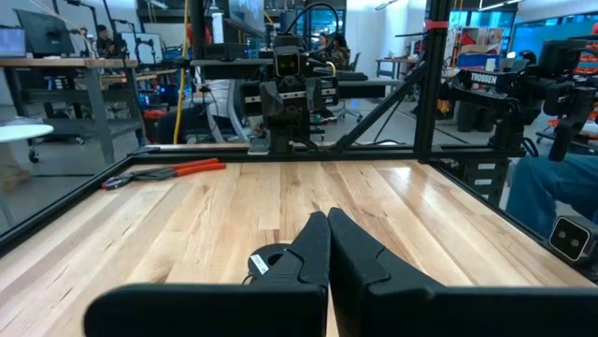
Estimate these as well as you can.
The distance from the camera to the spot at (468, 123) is 444.3 centimetres.
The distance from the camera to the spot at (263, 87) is 54.9 centimetres.
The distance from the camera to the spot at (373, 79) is 122.2 centimetres.
